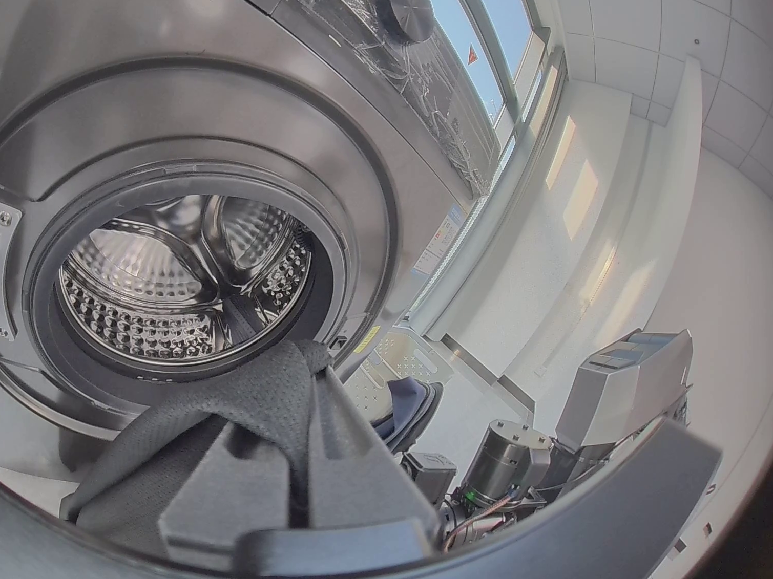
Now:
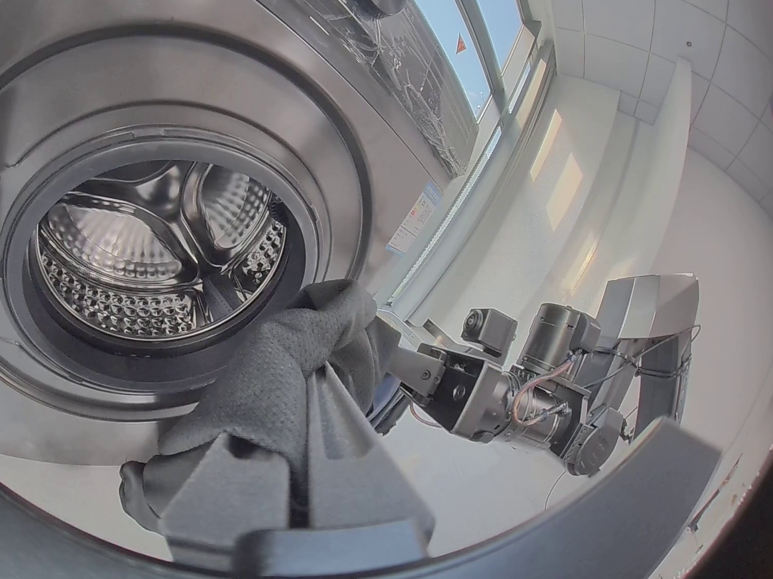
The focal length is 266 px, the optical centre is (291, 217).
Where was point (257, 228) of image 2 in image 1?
[277, 248]
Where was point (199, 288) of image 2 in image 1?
[218, 308]
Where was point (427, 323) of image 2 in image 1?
[445, 338]
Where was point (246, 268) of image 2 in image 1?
[266, 288]
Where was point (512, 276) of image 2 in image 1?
[529, 287]
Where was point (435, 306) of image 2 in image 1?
[452, 321]
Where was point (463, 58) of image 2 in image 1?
[475, 69]
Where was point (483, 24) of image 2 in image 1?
[494, 34]
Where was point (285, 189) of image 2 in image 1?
[315, 219]
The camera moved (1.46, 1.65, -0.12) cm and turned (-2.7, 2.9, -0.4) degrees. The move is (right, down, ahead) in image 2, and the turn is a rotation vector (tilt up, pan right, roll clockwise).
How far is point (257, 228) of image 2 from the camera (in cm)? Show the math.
Match in image 1: (277, 248)
Lens distortion: small
With the camera's turn undone = (277, 248) rotated by (2.7, -2.9, 0.4) degrees = (263, 235)
Shift in y = 235 - 228 = 7 px, too small to triangulate
Estimated depth ≈ 60.7 cm
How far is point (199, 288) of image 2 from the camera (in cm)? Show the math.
Match in image 1: (218, 308)
Lens distortion: small
With the camera's turn undone = (218, 308) rotated by (2.7, -2.9, 0.4) degrees = (204, 295)
Shift in y = 295 - 288 = 7 px, too small to triangulate
Estimated depth ≈ 57.2 cm
